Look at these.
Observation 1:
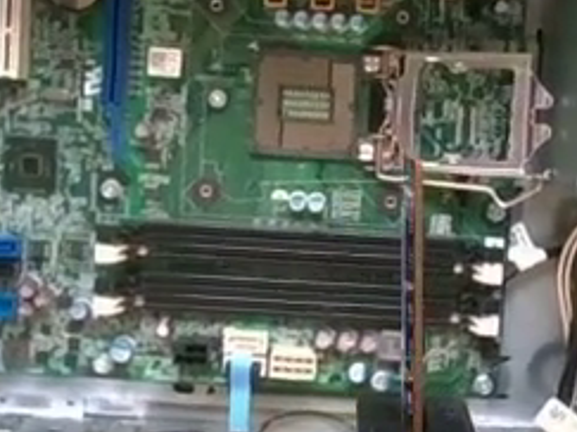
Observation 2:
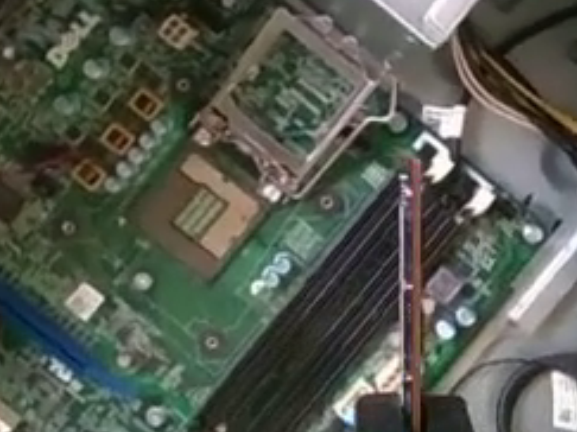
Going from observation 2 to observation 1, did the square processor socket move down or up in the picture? Up
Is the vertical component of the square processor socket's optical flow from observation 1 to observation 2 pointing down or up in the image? Down
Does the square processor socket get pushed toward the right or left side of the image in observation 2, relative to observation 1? Left
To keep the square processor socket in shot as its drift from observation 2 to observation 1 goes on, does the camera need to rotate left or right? Right
